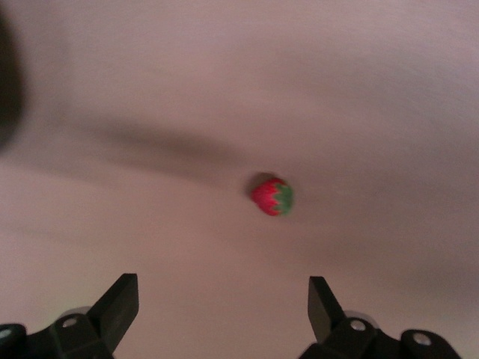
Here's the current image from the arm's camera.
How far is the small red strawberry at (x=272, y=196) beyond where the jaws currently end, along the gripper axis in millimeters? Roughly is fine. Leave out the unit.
65

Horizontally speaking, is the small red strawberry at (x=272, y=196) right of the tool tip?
Yes

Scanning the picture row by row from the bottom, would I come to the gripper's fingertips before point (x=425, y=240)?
Yes

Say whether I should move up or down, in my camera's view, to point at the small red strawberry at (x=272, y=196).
up

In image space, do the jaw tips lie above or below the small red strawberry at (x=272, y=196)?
Below

